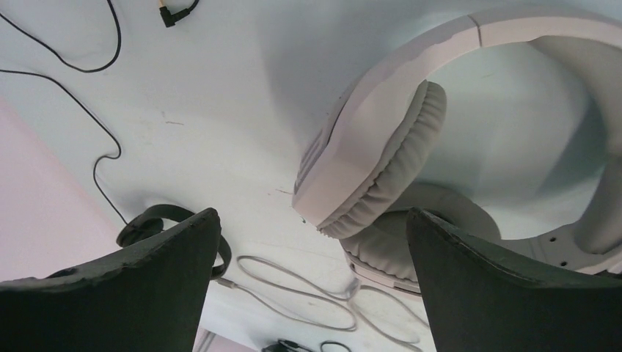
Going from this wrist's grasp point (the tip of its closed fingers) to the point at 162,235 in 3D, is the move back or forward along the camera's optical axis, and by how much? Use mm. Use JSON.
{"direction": "back", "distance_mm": 40}

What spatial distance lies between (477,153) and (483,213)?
0.04 m

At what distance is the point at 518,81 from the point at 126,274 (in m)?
0.22

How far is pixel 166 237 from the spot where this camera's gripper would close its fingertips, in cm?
6.6

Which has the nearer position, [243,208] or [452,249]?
[452,249]

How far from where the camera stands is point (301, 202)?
0.606ft

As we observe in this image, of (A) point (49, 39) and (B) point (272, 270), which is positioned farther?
(B) point (272, 270)

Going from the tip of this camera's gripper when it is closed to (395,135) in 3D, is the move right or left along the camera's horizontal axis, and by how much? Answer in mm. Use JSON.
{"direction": "right", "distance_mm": 40}

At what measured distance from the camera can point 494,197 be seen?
25.4 centimetres

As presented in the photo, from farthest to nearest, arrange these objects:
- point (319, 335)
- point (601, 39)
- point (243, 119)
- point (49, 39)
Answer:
point (319, 335), point (49, 39), point (243, 119), point (601, 39)

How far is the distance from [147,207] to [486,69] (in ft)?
1.70

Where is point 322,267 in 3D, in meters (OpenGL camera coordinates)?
(0.012, -0.127, -0.441)

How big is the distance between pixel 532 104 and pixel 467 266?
15.8 cm

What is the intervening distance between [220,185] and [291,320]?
0.39 metres

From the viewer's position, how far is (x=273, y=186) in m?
0.35

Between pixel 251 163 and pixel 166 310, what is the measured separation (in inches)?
9.85

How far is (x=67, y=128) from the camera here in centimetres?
43.8

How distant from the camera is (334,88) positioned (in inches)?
9.45

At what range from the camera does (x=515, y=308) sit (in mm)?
68

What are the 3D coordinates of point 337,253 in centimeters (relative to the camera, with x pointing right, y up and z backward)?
(2.9, -9.7, -40.0)

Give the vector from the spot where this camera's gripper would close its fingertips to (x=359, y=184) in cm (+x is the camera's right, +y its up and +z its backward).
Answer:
(2.4, 1.4, -1.2)

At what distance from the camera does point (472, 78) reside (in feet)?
0.65

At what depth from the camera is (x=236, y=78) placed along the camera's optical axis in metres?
0.27

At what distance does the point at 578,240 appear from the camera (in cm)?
19.8

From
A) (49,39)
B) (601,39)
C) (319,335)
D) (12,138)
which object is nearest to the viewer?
(601,39)

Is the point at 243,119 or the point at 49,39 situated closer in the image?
the point at 243,119

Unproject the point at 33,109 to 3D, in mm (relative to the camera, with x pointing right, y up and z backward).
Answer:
(-392, 93, -436)
